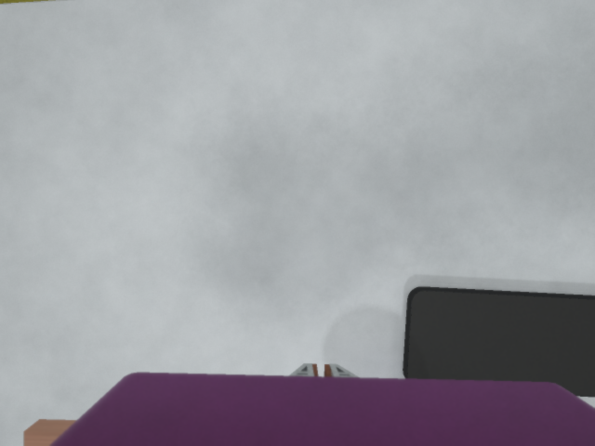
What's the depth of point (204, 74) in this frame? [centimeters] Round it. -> That's 30 cm.
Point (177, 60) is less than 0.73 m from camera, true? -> Yes.
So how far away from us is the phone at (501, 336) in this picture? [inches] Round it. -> Approximately 12 in.
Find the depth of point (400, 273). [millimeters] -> Its depth is about 303 mm.
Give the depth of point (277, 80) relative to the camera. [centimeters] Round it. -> I'd estimate 30 cm.
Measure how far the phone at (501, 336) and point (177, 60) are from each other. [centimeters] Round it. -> That's roughly 33 cm.
